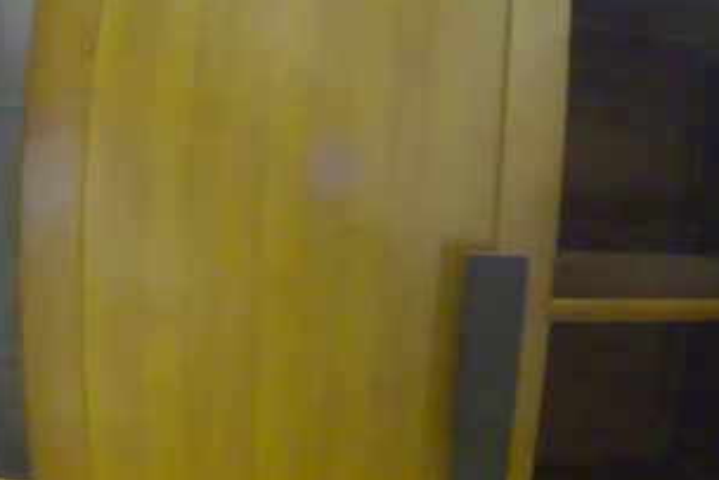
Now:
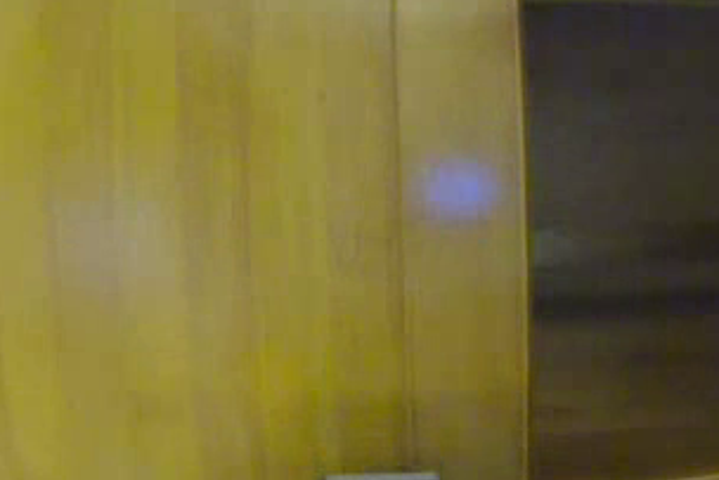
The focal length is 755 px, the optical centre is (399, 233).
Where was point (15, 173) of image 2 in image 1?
[285, 88]
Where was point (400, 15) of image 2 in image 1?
[510, 46]
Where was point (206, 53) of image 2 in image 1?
[404, 39]
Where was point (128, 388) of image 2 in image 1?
[333, 212]
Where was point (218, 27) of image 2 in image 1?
[412, 26]
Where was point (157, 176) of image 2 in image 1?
[370, 98]
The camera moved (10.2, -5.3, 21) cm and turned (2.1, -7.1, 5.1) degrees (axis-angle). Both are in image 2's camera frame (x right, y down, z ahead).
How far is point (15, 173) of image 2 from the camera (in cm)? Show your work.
Match in image 1: (285, 88)
Lens distortion: too large to triangulate
Depth by eye ~ 21.8 cm
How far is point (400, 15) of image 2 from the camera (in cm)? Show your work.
Match in image 1: (510, 46)
Lens distortion: too large to triangulate
Depth by eye ~ 21.2 cm
